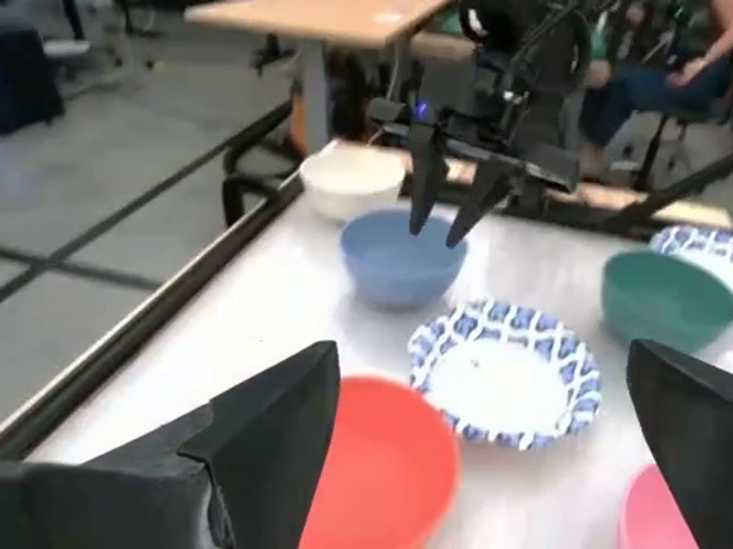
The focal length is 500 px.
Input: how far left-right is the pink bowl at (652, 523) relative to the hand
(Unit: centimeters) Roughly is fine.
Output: right by 15cm
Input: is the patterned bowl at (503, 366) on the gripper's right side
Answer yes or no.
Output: yes
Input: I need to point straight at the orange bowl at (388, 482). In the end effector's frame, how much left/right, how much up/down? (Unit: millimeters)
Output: left by 51mm; down by 233mm
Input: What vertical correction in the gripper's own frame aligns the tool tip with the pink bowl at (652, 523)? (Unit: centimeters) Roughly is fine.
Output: down by 24cm
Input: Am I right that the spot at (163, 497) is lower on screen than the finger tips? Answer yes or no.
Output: yes
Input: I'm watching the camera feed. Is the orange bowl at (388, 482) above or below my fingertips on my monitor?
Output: below
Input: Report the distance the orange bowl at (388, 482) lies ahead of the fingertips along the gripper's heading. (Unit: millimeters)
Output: 220mm
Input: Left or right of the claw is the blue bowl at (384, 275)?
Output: left
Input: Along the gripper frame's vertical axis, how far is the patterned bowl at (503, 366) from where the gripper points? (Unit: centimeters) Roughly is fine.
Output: down by 21cm
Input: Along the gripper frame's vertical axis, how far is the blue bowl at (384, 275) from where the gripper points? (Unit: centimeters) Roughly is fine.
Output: down by 12cm
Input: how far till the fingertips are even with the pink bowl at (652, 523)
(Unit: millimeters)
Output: 188mm
